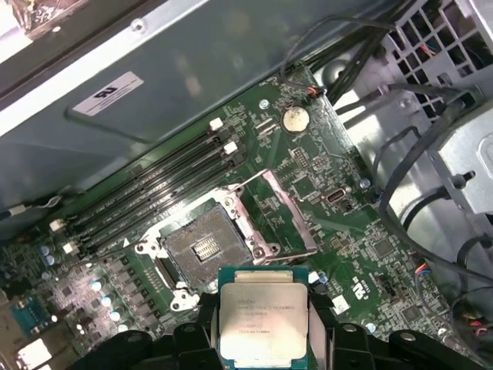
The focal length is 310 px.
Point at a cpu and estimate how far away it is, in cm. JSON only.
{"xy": [263, 322], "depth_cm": 14.3}
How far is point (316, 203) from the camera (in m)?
0.245
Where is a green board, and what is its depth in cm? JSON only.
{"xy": [362, 255], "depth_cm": 24.5}
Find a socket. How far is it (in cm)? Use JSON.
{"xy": [204, 248], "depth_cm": 24.8}
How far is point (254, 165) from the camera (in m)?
0.245
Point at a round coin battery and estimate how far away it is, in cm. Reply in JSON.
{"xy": [293, 117], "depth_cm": 23.6}
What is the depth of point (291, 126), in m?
0.237
